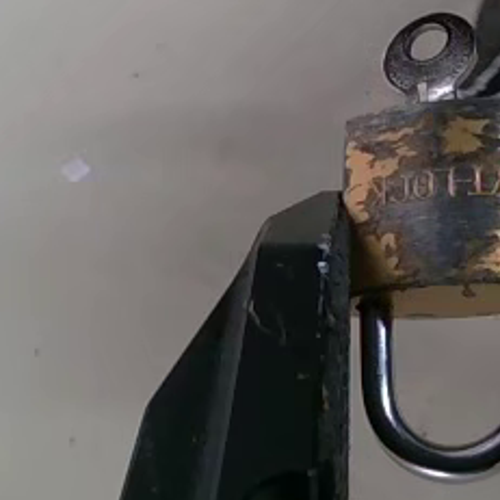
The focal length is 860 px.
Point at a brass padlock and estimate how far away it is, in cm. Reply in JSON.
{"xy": [444, 208], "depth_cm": 9.4}
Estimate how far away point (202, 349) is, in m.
0.072
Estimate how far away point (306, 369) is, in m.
0.067
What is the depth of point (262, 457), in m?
0.060
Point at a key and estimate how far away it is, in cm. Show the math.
Position in the image: (431, 55)
Edges: (384, 57), (472, 57)
Span in pixels = 472 - 384 = 88 px
Real span ~ 1.1 cm
Distance = focal length * real span / span in pixels = 860 * 1.1 / 88 = 10.8 cm
